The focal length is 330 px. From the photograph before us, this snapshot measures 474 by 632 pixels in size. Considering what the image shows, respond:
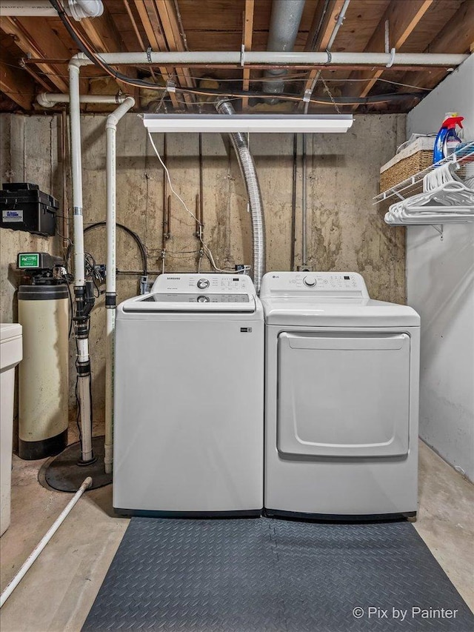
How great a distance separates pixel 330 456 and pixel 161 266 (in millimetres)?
1794

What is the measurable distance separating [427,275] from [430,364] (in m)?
0.61

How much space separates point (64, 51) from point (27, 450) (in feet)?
8.38

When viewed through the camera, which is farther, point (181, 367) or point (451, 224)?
point (451, 224)

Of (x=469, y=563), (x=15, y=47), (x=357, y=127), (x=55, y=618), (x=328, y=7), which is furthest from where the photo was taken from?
(x=357, y=127)

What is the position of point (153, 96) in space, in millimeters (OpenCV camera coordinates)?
(-611, -1607, 2396)

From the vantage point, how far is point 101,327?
2.59m

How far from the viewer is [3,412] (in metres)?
1.36

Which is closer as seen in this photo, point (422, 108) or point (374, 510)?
point (374, 510)

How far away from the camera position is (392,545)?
4.69ft

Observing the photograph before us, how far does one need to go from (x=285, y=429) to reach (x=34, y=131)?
9.32ft

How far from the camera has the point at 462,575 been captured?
4.25ft

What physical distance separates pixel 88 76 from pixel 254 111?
120 cm

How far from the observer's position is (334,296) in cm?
208

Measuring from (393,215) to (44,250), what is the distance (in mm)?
2382

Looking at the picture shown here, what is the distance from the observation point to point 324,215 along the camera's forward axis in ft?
8.39

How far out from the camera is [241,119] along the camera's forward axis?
70.1 inches

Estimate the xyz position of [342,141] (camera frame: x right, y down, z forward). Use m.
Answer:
(0.82, -1.35, 2.54)

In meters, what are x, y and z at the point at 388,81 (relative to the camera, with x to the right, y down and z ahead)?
(1.01, -1.56, 2.18)

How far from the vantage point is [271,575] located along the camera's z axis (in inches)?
50.6

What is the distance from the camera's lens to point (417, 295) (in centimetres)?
240

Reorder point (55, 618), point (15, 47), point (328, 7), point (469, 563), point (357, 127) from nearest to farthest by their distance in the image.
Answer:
point (55, 618)
point (469, 563)
point (328, 7)
point (15, 47)
point (357, 127)
